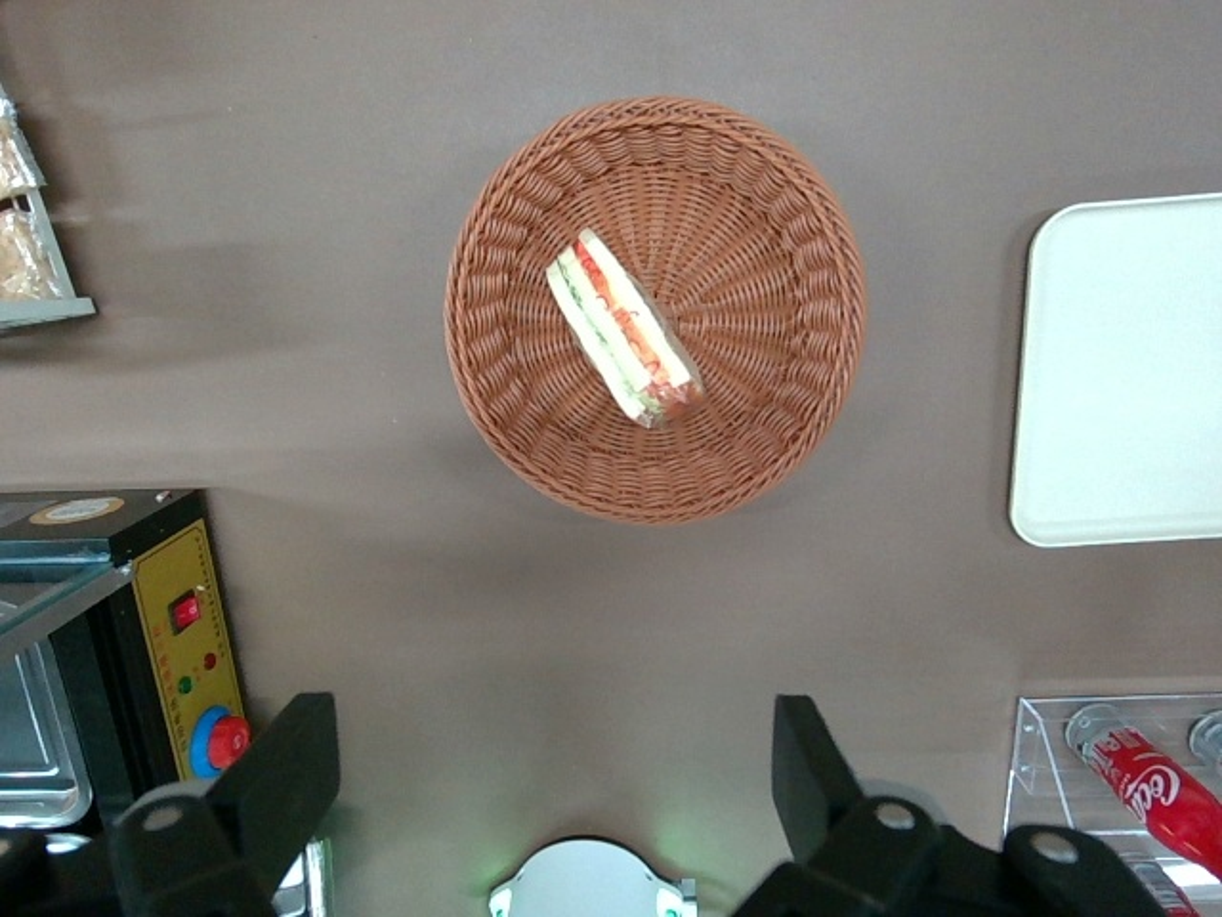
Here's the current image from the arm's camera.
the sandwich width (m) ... 0.053
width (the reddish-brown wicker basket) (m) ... 0.290
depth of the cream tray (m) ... 0.565
